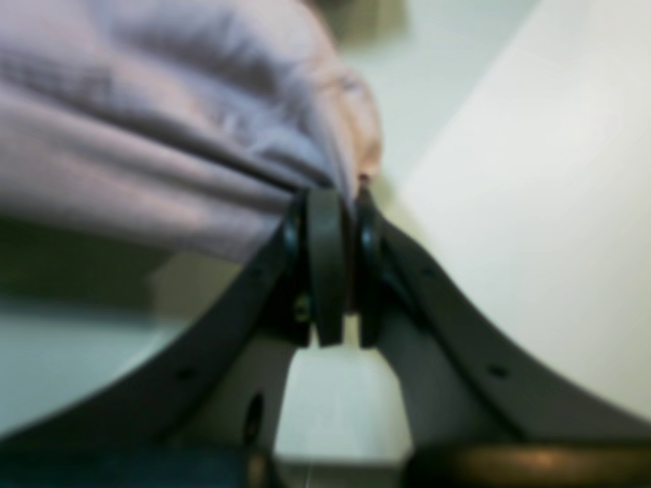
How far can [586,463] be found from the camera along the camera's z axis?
3.6 centimetres

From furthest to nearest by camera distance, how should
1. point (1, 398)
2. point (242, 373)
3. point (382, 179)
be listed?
point (382, 179)
point (1, 398)
point (242, 373)

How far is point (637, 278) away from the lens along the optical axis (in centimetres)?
23.1

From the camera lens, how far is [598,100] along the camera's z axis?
0.24 m

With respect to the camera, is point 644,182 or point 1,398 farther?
point 644,182

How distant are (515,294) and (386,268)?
15.2cm

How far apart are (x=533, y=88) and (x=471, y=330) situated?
0.731 ft

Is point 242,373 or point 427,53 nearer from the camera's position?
point 242,373

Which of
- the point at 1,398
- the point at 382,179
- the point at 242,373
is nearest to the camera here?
the point at 242,373

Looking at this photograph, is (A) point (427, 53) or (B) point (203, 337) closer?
(B) point (203, 337)

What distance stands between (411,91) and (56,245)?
0.18 metres

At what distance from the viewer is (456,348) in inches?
2.35

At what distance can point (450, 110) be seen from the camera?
0.21m

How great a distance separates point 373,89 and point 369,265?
0.14 m

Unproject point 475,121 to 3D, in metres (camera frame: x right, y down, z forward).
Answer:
(0.087, -0.071, 0.211)

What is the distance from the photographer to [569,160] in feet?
0.74

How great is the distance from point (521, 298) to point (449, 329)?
170 millimetres

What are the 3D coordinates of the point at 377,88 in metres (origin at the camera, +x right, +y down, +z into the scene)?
(0.028, -0.083, 0.196)

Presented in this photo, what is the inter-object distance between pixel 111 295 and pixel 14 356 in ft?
0.12

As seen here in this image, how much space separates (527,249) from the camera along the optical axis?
0.693 feet

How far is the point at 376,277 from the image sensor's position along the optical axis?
0.297 feet

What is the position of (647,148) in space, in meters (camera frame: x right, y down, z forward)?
(0.225, -0.067, 0.246)

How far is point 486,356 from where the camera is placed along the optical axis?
58mm
